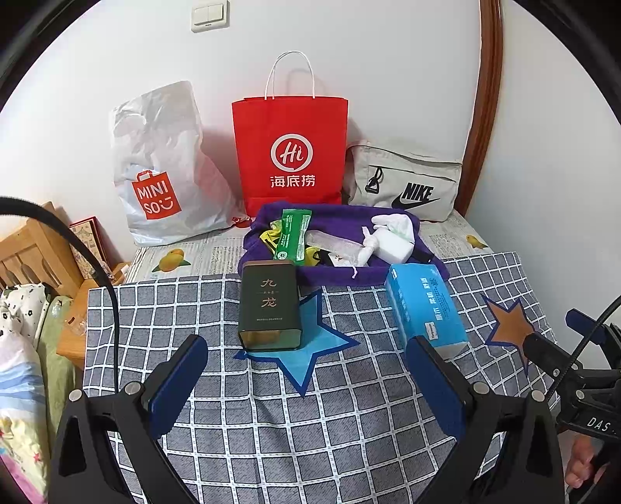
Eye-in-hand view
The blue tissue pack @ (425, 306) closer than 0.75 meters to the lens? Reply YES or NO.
YES
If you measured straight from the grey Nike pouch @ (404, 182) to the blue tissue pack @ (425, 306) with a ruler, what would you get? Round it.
About 0.33 meters
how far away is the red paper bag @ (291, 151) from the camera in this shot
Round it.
About 0.45 meters
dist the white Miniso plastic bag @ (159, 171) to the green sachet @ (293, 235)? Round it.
About 0.27 meters
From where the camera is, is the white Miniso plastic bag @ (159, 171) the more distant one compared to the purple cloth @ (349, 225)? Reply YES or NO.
NO
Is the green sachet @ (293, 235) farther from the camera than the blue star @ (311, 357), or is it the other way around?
The green sachet
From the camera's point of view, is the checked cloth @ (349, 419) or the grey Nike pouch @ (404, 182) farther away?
The grey Nike pouch
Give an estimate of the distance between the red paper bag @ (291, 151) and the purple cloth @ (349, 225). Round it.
About 0.21 meters
